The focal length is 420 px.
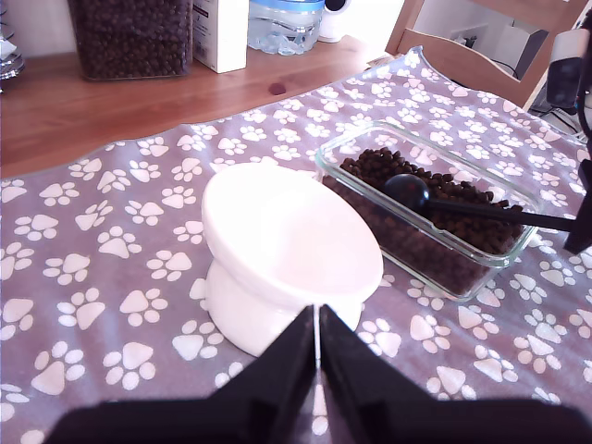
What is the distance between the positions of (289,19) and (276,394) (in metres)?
0.689

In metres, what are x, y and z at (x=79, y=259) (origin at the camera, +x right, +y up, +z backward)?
(-0.170, -0.025, -0.321)

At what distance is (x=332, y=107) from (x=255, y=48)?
8.69 inches

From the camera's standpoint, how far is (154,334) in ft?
0.933

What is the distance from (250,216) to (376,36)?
2.428ft

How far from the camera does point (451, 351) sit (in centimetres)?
30.9

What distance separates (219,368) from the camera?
27.3 centimetres

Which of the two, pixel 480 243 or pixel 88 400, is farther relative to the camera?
pixel 480 243

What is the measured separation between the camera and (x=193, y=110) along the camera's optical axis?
52.7 centimetres

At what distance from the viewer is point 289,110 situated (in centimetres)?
55.9

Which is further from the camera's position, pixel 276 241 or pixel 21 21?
pixel 21 21

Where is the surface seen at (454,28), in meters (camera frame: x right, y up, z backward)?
(0.489, 0.638, -1.351)

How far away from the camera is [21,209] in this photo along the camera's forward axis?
0.350 m

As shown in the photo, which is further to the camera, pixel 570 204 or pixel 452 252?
pixel 570 204

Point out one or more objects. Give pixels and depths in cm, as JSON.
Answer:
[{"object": "spoon", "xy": [407, 190], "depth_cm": 36.0}, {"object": "food bowl", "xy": [278, 240], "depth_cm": 31.3}]

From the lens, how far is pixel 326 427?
0.255m

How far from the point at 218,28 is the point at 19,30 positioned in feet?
0.838

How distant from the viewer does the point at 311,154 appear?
19.22 inches
